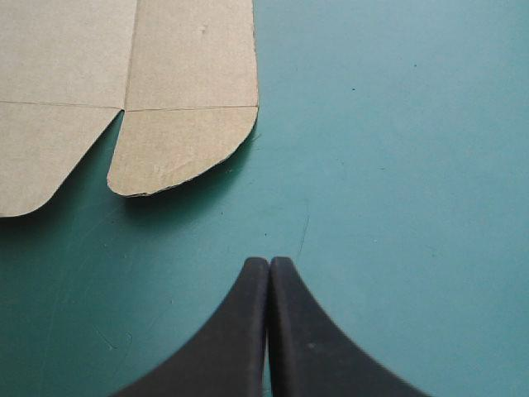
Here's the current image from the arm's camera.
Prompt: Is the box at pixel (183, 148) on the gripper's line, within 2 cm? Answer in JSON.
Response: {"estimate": false}

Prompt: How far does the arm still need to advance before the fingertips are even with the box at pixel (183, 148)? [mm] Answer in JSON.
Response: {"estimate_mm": 162}

